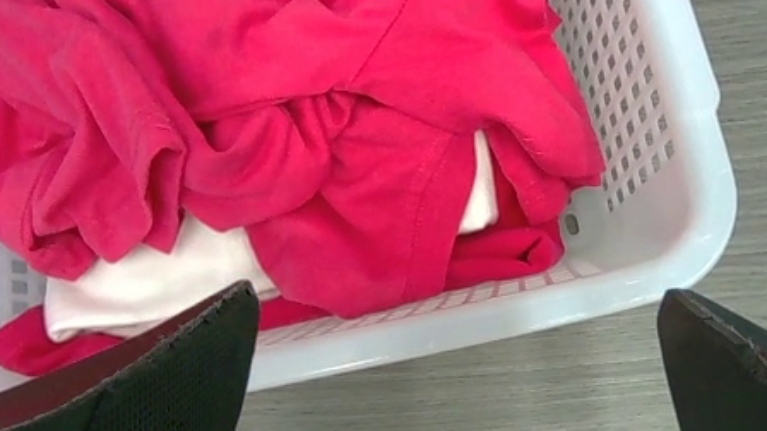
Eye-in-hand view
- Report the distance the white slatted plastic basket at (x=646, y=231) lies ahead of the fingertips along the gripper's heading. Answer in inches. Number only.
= 3.2
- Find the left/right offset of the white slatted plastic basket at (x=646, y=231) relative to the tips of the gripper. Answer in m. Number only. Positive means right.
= +0.070
